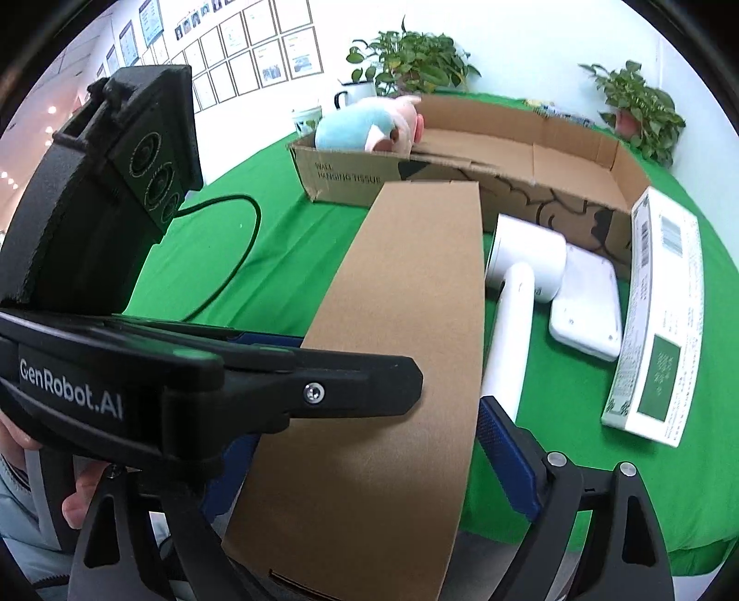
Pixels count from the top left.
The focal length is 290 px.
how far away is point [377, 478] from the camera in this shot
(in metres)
0.09 metres
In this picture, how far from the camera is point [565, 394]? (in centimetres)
16 centimetres
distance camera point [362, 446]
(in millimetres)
95 millimetres
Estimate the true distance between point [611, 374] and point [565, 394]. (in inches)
2 inches
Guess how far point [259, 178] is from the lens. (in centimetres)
43 centimetres
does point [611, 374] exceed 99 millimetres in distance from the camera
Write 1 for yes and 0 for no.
1
